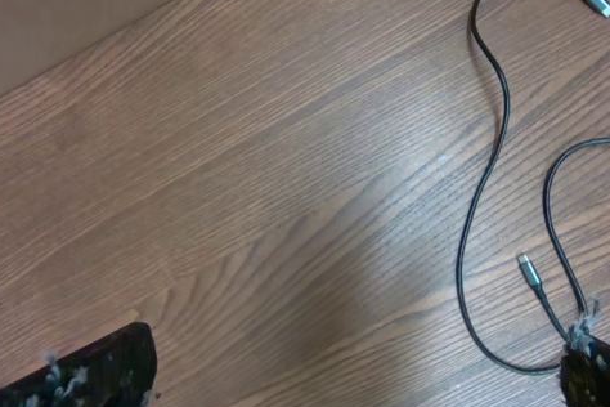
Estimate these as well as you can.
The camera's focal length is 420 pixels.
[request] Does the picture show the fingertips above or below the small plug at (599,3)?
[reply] below
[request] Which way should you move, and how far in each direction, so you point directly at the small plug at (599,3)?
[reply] 0.220 meters right / 0.068 meters up
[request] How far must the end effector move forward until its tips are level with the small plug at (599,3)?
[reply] around 0.360 meters
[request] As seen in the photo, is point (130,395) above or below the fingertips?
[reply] below
